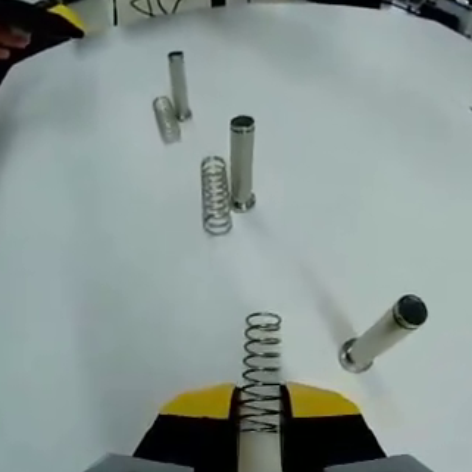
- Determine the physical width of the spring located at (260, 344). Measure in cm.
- Somewhere near 1.6 centimetres.
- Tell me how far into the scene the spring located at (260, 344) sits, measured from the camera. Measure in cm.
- I'd say 14.0 centimetres.
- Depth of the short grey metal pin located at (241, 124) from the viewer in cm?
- Around 14.1 centimetres.
